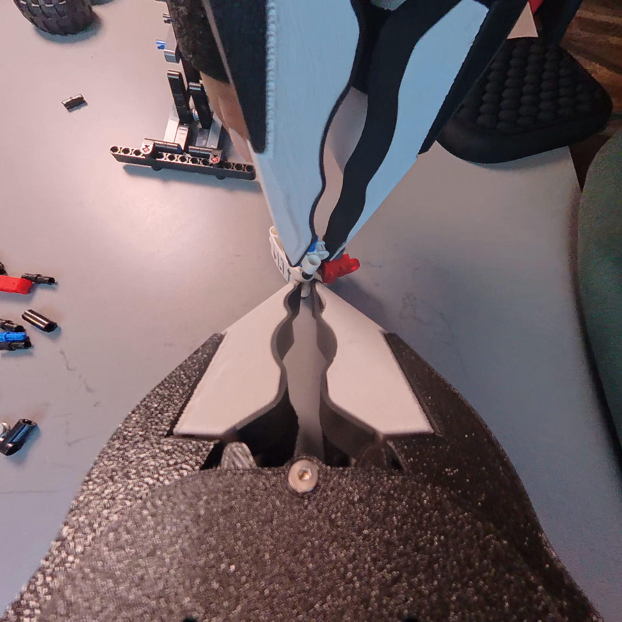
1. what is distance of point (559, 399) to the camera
6.5 inches or so.
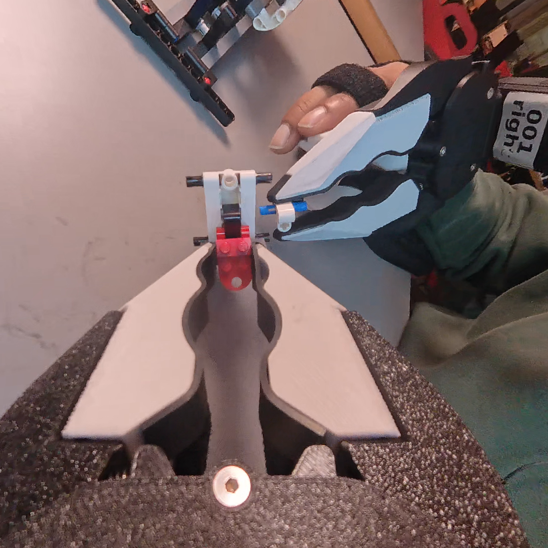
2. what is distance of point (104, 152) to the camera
6.0 inches or so.
